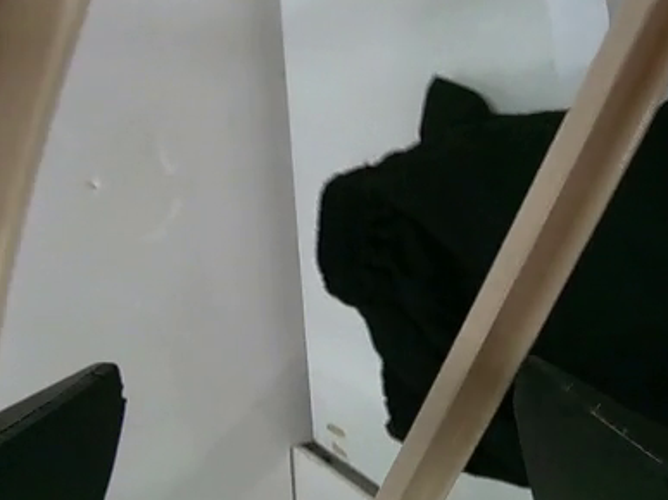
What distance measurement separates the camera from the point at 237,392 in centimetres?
64.1

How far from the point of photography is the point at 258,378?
0.650 m

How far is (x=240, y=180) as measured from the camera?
2.032ft

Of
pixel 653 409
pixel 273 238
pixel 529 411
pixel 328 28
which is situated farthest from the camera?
pixel 273 238

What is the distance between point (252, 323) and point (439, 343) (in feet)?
1.119

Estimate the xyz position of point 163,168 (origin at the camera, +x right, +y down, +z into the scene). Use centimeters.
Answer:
(-14.4, -6.9, 58.1)

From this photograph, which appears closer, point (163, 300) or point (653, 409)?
point (653, 409)

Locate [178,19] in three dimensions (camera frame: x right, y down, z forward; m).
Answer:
(-0.129, -0.191, 0.576)

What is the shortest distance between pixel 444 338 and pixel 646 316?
0.103 meters

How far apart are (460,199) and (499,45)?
0.120 m

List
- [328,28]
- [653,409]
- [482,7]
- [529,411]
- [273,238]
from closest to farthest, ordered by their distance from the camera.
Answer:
1. [529,411]
2. [653,409]
3. [482,7]
4. [328,28]
5. [273,238]

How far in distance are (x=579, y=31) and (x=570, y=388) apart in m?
0.237

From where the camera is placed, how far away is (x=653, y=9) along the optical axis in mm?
121

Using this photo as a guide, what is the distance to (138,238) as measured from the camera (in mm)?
577

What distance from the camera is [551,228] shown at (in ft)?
0.433

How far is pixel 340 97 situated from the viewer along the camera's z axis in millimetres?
524

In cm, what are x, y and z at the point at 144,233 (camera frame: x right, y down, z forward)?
(-16.0, -1.4, 57.9)

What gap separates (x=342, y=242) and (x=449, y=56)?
13.6 centimetres

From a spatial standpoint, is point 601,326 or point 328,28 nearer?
point 601,326

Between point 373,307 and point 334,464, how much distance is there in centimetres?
31.0

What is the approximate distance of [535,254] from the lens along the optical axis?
5.25 inches

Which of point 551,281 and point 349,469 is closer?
point 551,281

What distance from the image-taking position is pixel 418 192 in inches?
12.77
